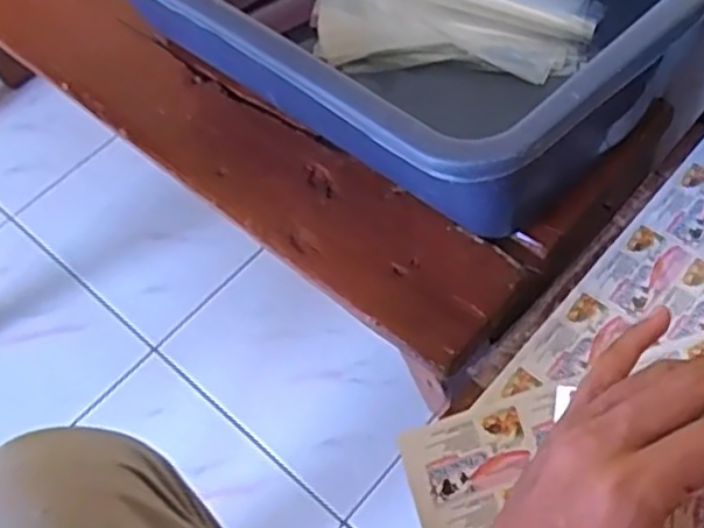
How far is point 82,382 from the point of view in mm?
925

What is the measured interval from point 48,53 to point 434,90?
0.542 m

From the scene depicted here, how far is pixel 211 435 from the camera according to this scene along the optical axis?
2.840ft

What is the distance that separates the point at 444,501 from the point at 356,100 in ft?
0.773

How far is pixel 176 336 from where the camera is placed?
0.933 metres

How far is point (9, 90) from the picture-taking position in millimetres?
1200

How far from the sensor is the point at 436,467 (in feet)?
1.522

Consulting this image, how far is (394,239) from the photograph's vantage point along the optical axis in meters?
0.561

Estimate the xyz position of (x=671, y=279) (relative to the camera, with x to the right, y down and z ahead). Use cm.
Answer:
(21.0, 1.1, 47.9)

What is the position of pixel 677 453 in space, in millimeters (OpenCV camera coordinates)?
(116, 68, 260)

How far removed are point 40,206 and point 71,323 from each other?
0.683ft

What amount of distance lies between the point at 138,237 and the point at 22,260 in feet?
0.512

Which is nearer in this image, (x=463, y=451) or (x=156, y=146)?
(x=463, y=451)

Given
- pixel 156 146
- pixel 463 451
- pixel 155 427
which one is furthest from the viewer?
pixel 155 427

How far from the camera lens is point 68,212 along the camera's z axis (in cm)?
109.1

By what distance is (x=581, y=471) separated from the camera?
0.906ft

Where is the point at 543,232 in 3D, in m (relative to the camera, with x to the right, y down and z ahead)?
(0.136, -0.022, 0.531)

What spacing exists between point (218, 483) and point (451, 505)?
1.370 ft

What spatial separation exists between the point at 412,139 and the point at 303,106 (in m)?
0.225

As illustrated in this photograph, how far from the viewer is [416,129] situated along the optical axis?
1.368 ft

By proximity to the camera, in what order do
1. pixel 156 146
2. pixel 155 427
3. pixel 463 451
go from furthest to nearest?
pixel 155 427 → pixel 156 146 → pixel 463 451
